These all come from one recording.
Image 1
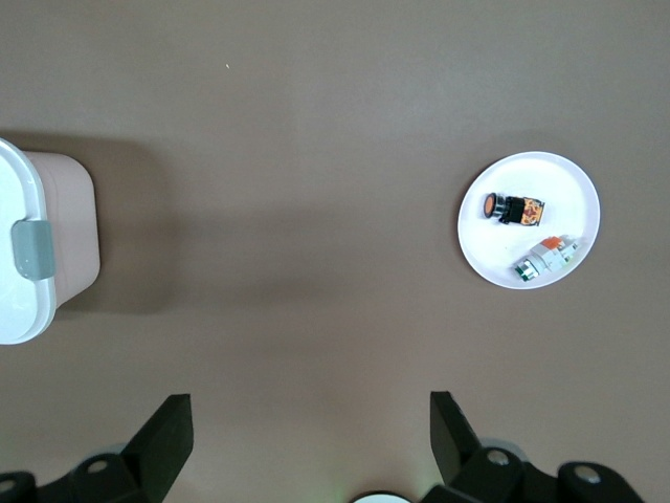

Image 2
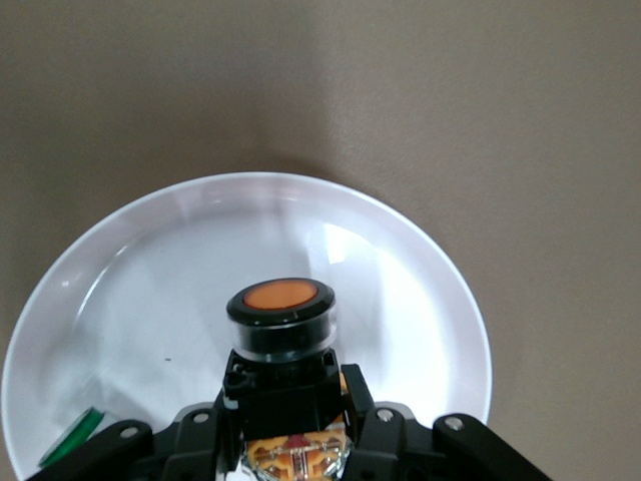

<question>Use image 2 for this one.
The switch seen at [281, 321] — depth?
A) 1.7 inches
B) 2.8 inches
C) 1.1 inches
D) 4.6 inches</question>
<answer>D)</answer>
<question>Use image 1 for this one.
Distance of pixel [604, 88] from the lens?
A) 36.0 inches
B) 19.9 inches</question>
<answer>B)</answer>
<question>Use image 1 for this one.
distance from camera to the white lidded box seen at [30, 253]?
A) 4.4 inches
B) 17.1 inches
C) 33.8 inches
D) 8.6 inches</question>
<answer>B)</answer>
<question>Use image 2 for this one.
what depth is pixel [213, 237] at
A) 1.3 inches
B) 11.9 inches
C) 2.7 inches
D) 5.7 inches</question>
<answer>D)</answer>
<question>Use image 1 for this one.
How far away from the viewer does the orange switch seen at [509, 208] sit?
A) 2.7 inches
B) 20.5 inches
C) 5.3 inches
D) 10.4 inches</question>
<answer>B)</answer>
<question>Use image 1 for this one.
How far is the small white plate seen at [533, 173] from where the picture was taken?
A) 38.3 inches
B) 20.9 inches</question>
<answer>B)</answer>
